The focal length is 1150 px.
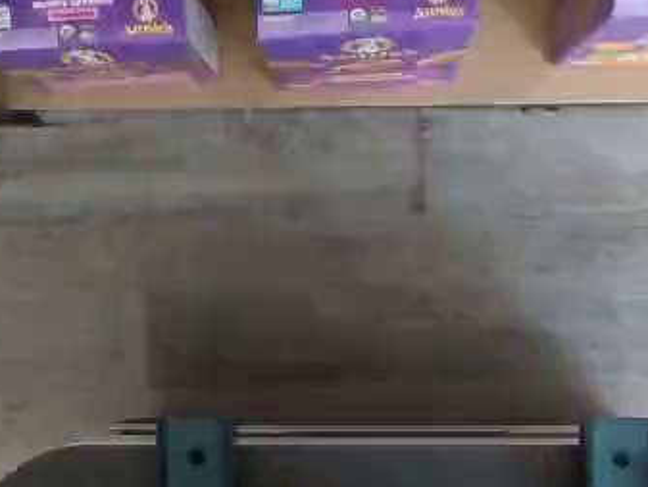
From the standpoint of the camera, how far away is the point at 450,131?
1004 mm

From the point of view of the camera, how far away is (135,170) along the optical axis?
1.01 m

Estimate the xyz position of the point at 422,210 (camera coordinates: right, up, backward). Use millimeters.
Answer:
(85, 28, -1003)

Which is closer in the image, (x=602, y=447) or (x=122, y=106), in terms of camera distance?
(x=602, y=447)

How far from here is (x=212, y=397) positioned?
1.01 metres

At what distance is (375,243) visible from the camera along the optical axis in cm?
100.4

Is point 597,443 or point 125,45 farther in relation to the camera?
point 125,45

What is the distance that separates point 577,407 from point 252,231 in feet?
1.04

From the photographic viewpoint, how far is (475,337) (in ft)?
3.28

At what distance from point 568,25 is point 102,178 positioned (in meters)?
0.42

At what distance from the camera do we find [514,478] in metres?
0.68

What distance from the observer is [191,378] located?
100.8 centimetres

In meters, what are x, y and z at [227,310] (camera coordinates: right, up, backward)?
(-0.084, -0.059, -1.008)

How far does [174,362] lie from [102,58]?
32.7 centimetres

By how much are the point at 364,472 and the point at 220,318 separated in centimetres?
35.3

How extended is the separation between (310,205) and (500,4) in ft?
0.76

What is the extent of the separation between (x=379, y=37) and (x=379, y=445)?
25.8 centimetres

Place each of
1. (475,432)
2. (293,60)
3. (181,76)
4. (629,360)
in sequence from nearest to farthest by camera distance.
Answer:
(475,432) < (293,60) < (181,76) < (629,360)

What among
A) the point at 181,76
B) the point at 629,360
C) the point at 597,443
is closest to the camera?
the point at 597,443

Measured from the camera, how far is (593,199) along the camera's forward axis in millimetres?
997

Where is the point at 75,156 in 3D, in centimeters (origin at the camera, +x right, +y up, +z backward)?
(-21.7, 7.6, -101.6)

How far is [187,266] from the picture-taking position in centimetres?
101.0

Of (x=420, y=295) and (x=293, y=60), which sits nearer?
(x=293, y=60)
